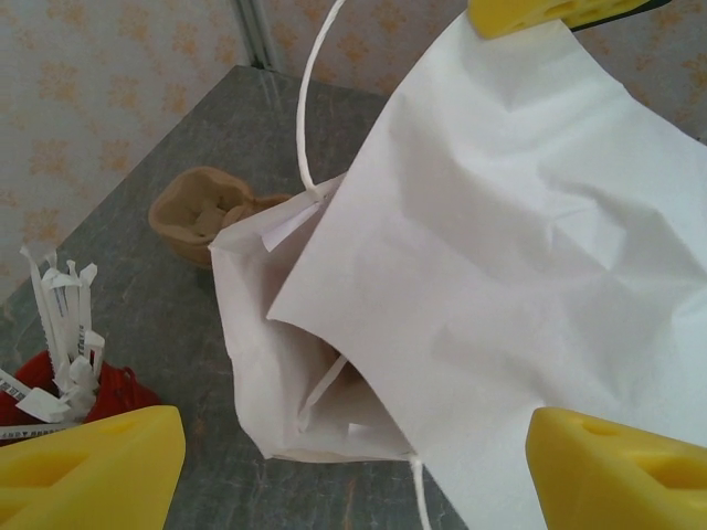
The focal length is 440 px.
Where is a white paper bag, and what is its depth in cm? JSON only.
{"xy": [502, 262], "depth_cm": 19.4}
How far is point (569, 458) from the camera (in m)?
0.077
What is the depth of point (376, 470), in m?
0.409
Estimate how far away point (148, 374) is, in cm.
48.9
